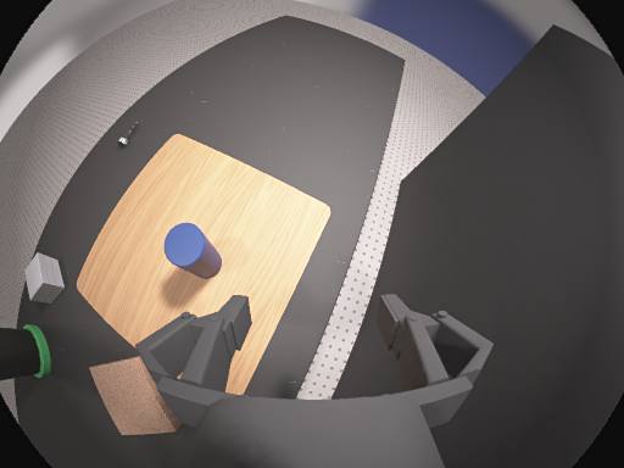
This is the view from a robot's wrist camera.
| the box at (137, 394) horizontal offset from tool tip (inches; use signs: + is right) | -7.8 |
| alignment offset from the gripper's centerline to the cylinder (inches; count right and down as positive) | -3.9, -0.7 |
| nearest to gripper (the bolt | the spot at (154, 243)) | spot at (154, 243) |
| the cylinder depth (from camera) (inches) | 6.2 |
| end effector lateral offset to the spot at (216, 209) (inches; positive means right) | -4.9 |
| side shift to align with the spot at (361, 202) (inches; use signs: + is right) | 2.7 |
